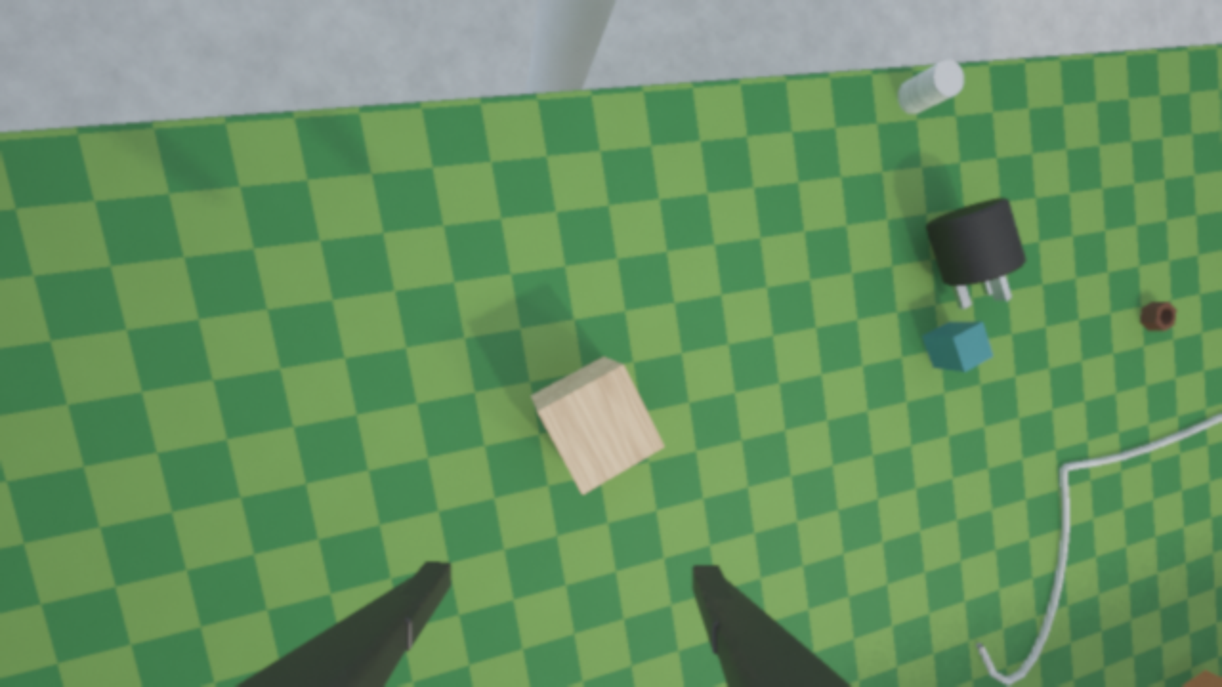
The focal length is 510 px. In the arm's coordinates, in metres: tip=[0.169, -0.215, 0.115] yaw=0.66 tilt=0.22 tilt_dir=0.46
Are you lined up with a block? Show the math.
Block: pixel (598, 422)
Going straight down, the gripper lands at: (533, 444)
Offset right in the picture ≈ 0.028 m
Offset up in the picture ≈ 0.021 m
Picture right, in the arm's axes = (cos(yaw), sin(yaw)) = (cos(0.66), sin(0.66)) = (0.790, 0.613)
Picture up, in the arm's axes = (-sin(yaw), cos(yaw)) = (-0.613, 0.790)
Move = offset right × picture right + offset up × picture up = 0.028 × (0.790, 0.613) + 0.021 × (-0.613, 0.790) = (0.009, 0.034) m
Goal = tip + move = (0.169, -0.215) + (0.009, 0.034) = (0.178, -0.181) m
Distance to move = √(0.009² + 0.034²) = 0.035 m
Lined up (within 0.02 m)? 0.035 ≥ 0.02, so no
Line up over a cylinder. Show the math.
Cylinder: pixel (930, 86)
Going straight down, the gripper lands at: (533, 444)
Offset right in the picture ≈ 0.231 m
Offset up in the picture ≈ 0.212 m
Picture right, in the arm's axes = (cos(yaw), sin(yaw)) = (cos(0.66), sin(0.66)) = (0.790, 0.613)
Picture up, in the arm's axes = (-sin(yaw), cos(yaw)) = (-0.613, 0.790)
Move = offset right × picture right + offset up × picture up = 0.231 × (0.790, 0.613) + 0.212 × (-0.613, 0.790) = (0.053, 0.309) m
Goal = tip + move = (0.169, -0.215) + (0.053, 0.309) = (0.222, 0.094) m
Distance to move = √(0.053² + 0.309²) = 0.314 m
Lined up before the move (within 0.02 m)? 0.314 ≥ 0.02, so no
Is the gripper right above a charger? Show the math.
Charger: pixel (976, 249)
Going straight down, the gripper lands at: (533, 444)
Offset right in the picture ≈ 0.258 m
Offset up in the picture ≈ 0.115 m
Picture right, in the arm's axes = (cos(yaw), sin(yaw)) = (cos(0.66), sin(0.66)) = (0.790, 0.613)
Picture up, in the arm's axes = (-sin(yaw), cos(yaw)) = (-0.613, 0.790)
Move = offset right × picture right + offset up × picture up = 0.258 × (0.790, 0.613) + 0.115 × (-0.613, 0.790) = (0.133, 0.249) m
Goal = tip + move = (0.169, -0.215) + (0.133, 0.249) = (0.302, 0.034) m
Distance to move = √(0.133² + 0.249²) = 0.282 m
Lined up (within 0.02 m)? 0.282 ≥ 0.02, so no
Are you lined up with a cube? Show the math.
Cube: pixel (957, 346)
Going straight down, the gripper lands at: (533, 444)
Offset right in the picture ≈ 0.261 m
Offset up in the picture ≈ 0.057 m
Picture right, in the arm's axes = (cos(yaw), sin(yaw)) = (cos(0.66), sin(0.66)) = (0.790, 0.613)
Picture up, in the arm's axes = (-sin(yaw), cos(yaw)) = (-0.613, 0.790)
Move = offset right × picture right + offset up × picture up = 0.261 × (0.790, 0.613) + 0.057 × (-0.613, 0.790) = (0.171, 0.205) m
Goal = tip + move = (0.169, -0.215) + (0.171, 0.205) = (0.340, -0.010) m
Distance to move = √(0.171² + 0.205²) = 0.267 m
Lined up (within 0.02 m)? 0.267 ≥ 0.02, so no
